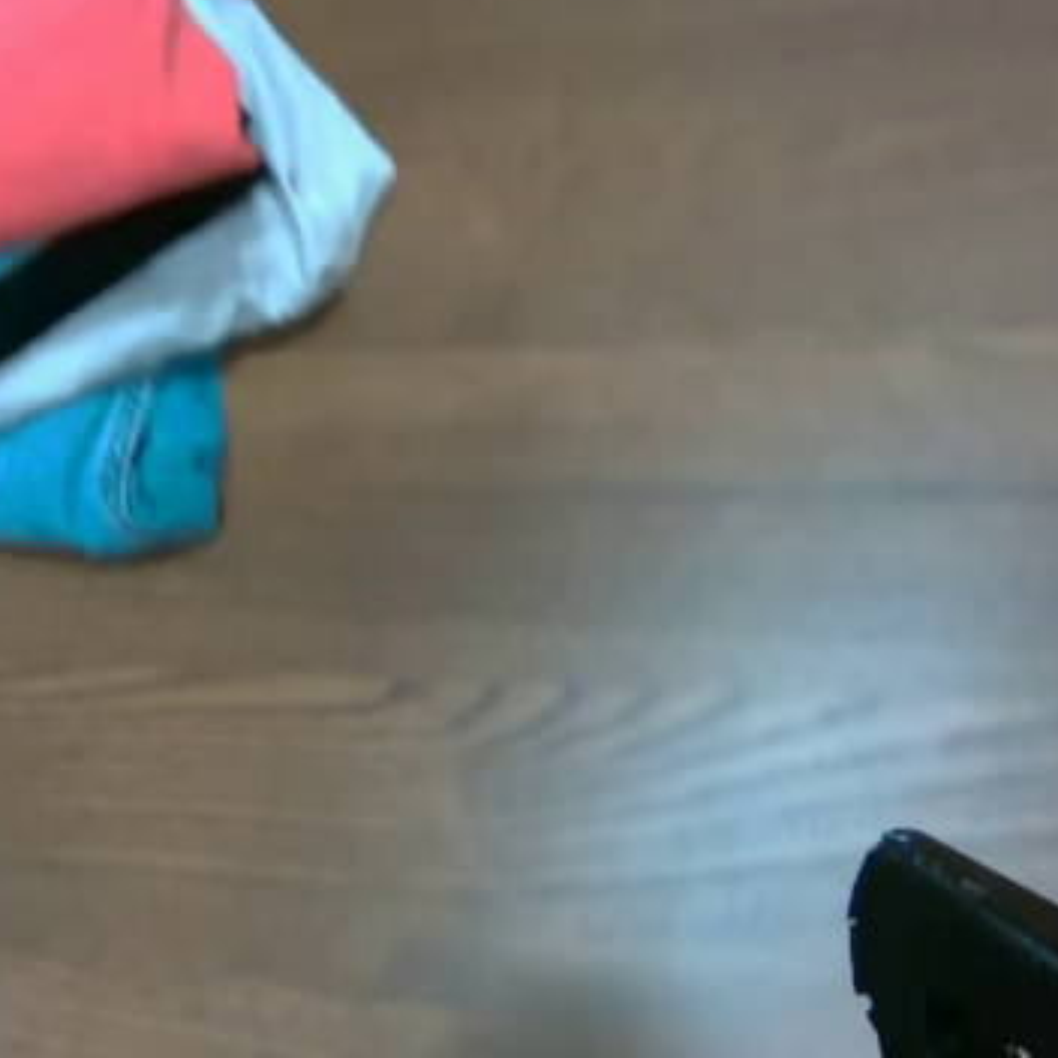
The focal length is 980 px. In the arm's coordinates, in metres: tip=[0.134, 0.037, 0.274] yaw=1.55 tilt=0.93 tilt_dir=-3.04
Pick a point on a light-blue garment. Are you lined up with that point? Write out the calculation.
Light-blue garment: pixel (85, 470)
Going straight down, the gripper lands at: (523, 969)
Gap right in the picture ≈ -0.180 m
Gap up in the picture ≈ 0.199 m
Picture right, in the arm's axes = (cos(yaw), sin(yaw)) = (cos(1.55), sin(1.55)) = (0.021, 1.000)
Picture up, in the arm's axes = (-sin(yaw), cos(yaw)) = (-1.000, 0.021)
Move = gap right × picture right + gap up × picture up = -0.180 × (0.021, 1.000) + 0.199 × (-1.000, 0.021) = (-0.203, -0.176) m
New position = tip + move = (0.134, 0.037) + (-0.203, -0.176) = (-0.069, -0.139) m
Length of the move = √((-0.203)² + (-0.176)²) = 0.269 m
Lined up (within 0.02 m)? 0.269 ≥ 0.02, so no
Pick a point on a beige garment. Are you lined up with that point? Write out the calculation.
Beige garment: pixel (293, 199)
Going straight down, the gripper lands at: (523, 969)
Gap right in the picture ≈ -0.087 m
Gap up in the picture ≈ 0.320 m
Picture right, in the arm's axes = (cos(yaw), sin(yaw)) = (cos(1.55), sin(1.55)) = (0.021, 1.000)
Picture up, in the arm's axes = (-sin(yaw), cos(yaw)) = (-1.000, 0.021)
Move = gap right × picture right + gap up × picture up = -0.087 × (0.021, 1.000) + 0.320 × (-1.000, 0.021) = (-0.322, -0.080) m
New position = tip + move = (0.134, 0.037) + (-0.322, -0.080) = (-0.188, -0.043) m
Length of the move = √((-0.322)² + (-0.080)²) = 0.332 m
Lined up (within 0.02 m)? 0.332 ≥ 0.02, so no
